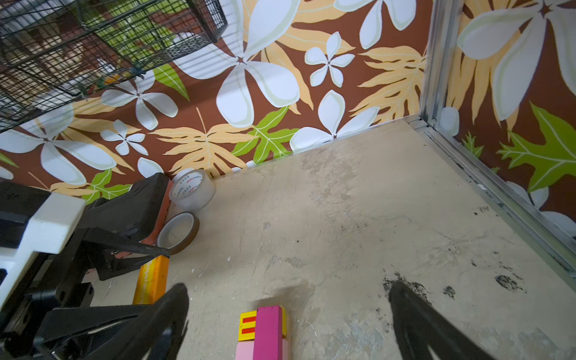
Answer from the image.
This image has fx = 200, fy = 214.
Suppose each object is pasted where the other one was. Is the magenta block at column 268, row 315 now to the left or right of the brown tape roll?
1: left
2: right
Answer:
1
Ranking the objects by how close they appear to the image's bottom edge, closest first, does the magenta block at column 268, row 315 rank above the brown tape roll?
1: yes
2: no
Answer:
1
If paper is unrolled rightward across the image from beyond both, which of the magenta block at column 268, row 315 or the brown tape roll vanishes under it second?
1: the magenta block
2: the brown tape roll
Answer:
1
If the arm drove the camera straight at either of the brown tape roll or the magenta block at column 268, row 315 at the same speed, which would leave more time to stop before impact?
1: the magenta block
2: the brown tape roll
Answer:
2
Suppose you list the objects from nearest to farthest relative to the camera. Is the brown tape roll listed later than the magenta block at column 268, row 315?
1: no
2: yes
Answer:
2
